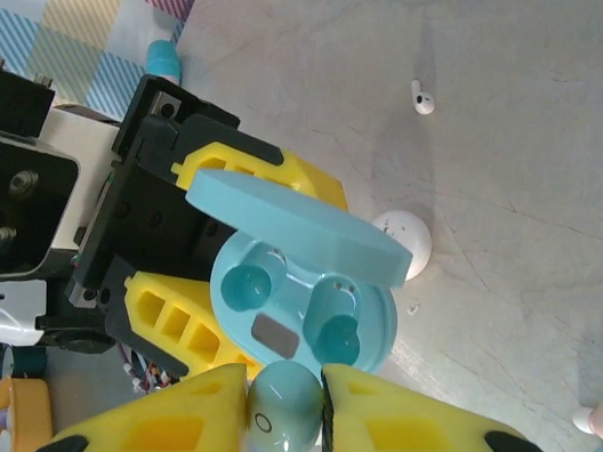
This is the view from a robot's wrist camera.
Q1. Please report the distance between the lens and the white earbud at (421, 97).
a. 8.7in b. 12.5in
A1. b.

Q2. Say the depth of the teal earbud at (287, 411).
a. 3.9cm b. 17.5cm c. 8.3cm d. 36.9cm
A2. c.

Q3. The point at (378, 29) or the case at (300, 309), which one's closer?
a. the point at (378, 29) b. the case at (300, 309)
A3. b.

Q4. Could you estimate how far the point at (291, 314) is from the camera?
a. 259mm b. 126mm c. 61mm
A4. b.

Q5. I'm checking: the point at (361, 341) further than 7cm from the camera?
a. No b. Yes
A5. b.

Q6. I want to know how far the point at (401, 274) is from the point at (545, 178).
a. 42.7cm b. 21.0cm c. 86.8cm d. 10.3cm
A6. b.

